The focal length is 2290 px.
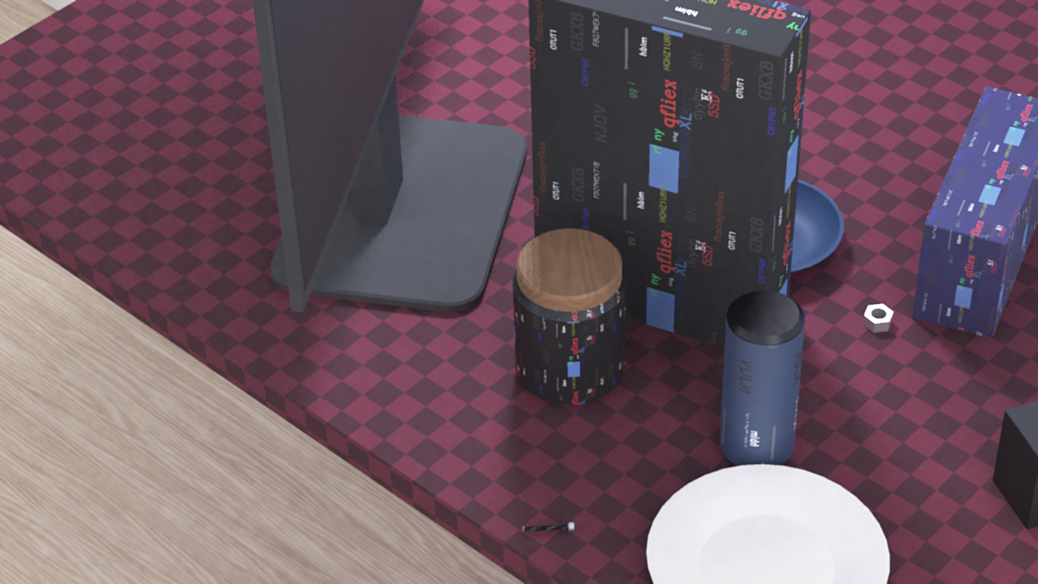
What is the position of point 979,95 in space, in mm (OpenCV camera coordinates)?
(388, -166, 1934)

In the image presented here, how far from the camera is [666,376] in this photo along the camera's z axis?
1700 mm

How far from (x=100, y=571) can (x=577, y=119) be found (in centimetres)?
122.3

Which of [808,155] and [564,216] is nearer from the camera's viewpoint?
[564,216]

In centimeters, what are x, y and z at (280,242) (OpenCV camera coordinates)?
(-18.8, -3.9, 180.4)

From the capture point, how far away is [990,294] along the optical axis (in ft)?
5.553

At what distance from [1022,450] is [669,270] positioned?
11.62 inches

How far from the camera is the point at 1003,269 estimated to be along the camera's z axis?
167.2 centimetres

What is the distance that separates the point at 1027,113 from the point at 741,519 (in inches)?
16.39

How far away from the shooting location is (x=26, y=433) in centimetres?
280.9

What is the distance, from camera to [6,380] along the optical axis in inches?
113.29

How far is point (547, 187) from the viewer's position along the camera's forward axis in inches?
66.58

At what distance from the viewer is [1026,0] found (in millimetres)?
2031

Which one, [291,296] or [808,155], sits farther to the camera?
[808,155]

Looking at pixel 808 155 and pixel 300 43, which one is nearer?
pixel 300 43

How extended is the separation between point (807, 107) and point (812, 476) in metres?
0.435

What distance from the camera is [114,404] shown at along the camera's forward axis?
9.326 ft
